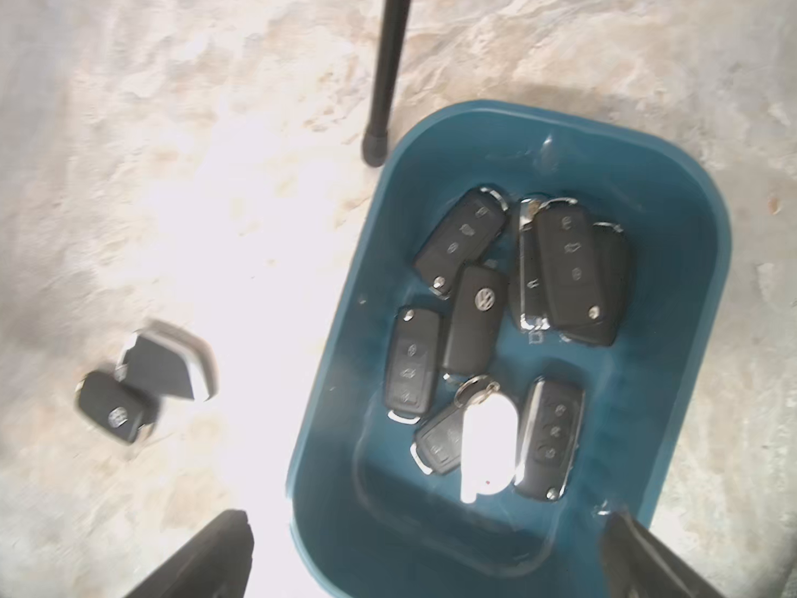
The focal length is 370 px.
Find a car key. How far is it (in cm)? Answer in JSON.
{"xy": [471, 224], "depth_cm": 23.2}
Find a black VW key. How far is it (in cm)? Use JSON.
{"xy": [417, 326], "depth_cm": 23.6}
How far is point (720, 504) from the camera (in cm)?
21.1
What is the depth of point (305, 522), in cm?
19.7
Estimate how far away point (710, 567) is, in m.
0.210
